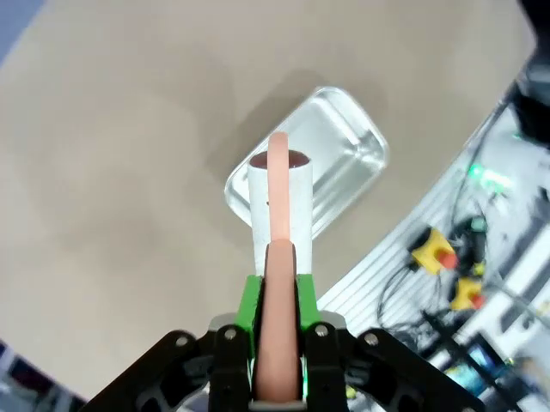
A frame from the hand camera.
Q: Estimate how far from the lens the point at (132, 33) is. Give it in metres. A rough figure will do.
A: 0.31 metres.
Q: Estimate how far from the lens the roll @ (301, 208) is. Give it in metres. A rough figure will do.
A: 0.20 metres.
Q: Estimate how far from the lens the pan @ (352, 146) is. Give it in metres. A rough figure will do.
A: 0.41 metres.
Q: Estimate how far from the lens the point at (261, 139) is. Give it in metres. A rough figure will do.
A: 0.38 metres.
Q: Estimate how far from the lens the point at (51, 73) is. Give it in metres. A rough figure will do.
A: 0.30 metres.
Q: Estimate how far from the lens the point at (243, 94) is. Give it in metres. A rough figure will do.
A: 0.36 metres.
